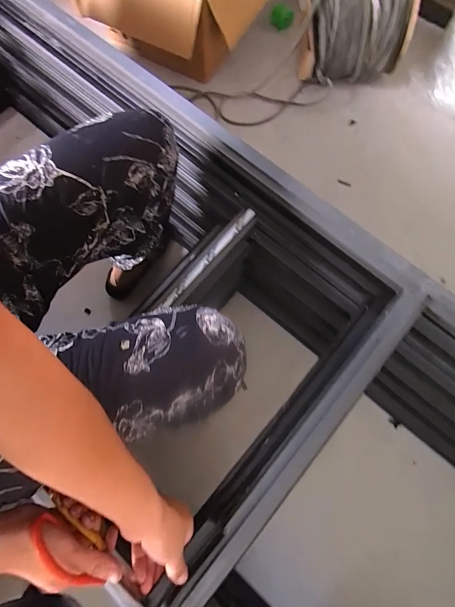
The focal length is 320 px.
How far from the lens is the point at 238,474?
50.1 centimetres

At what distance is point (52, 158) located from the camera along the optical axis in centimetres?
37.5

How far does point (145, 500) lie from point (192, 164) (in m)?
0.559

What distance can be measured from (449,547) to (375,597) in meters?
0.210

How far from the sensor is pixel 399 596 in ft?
2.715

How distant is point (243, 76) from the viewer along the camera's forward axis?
0.969 meters

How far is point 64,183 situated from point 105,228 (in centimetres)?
8.6

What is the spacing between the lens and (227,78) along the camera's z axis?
3.219 ft

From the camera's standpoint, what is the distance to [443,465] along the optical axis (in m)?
0.828

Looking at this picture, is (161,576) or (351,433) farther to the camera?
(351,433)

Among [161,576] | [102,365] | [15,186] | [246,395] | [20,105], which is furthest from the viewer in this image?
[20,105]

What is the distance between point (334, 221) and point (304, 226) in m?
0.052

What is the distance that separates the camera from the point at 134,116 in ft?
1.351

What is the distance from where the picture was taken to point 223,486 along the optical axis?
1.647 feet

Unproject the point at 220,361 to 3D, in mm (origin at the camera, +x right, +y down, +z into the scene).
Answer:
(-9, 62, 361)

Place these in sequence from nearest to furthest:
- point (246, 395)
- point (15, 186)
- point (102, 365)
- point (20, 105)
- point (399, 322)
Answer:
1. point (102, 365)
2. point (15, 186)
3. point (399, 322)
4. point (246, 395)
5. point (20, 105)

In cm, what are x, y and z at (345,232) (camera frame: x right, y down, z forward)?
(18.9, -11.7, 51.7)

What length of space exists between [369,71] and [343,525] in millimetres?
1254

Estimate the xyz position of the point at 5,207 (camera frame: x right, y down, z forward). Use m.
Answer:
(-0.279, -0.121, 0.370)

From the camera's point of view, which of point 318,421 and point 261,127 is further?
point 261,127

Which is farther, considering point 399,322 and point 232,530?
point 399,322

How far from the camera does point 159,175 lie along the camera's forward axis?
0.455 meters

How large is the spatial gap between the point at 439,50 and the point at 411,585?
4.847ft
